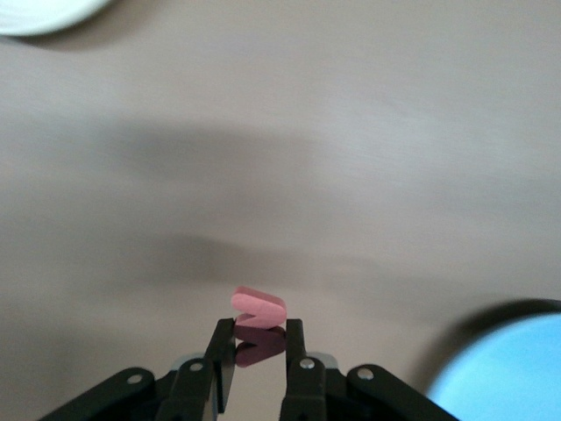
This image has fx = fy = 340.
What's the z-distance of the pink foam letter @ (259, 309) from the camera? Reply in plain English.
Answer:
The pink foam letter @ (259, 309) sits 14.1 cm from the camera.
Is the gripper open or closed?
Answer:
The gripper is closed on a small pink object.
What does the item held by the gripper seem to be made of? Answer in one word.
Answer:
Foam
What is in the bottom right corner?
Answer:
It is a round, light blue object, partly out of view, that looks like a plate.
